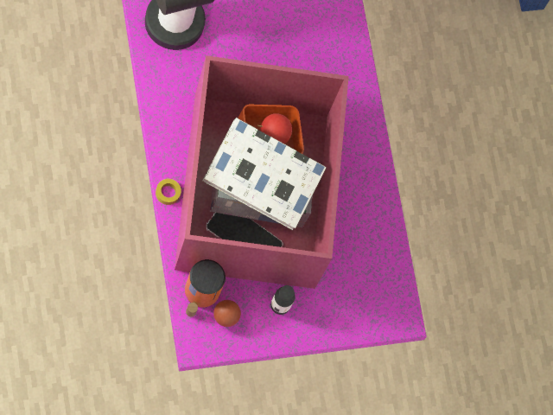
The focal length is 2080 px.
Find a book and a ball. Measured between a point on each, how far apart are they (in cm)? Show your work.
Book: at (263, 174), depth ≈ 427.1 cm
Ball: at (227, 313), depth ≈ 430.2 cm
Difference across the image ≈ 29.7 cm
Depth difference = 430.2 − 427.1 = 3.1 cm
Total distance = √(difference across the image² + depth difference²) = √(29.7² + 3.1²) = 29.9 cm
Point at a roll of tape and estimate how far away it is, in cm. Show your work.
Location: (164, 199)
Edges: (155, 191), (180, 191)
Size in pixels = 180 − 155 = 25 px
Physical size ≈ 5.1 cm
Depth = focal length × physical size / size in pixels = 2080 × 5.1 / 25 = 424.3 cm
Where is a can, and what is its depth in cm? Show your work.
Location: (205, 283)
Edges: (189, 277), (221, 289)
Size in pixels = √((221 − 189)² + (289 − 277)²) = 34 px
Physical size ≈ 7.1 cm
Depth = focal length × physical size / size in pixels = 2080 × 7.1 / 34 = 434.4 cm
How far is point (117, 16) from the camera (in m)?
5.368
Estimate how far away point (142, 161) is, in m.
5.254
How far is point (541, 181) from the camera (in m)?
5.389
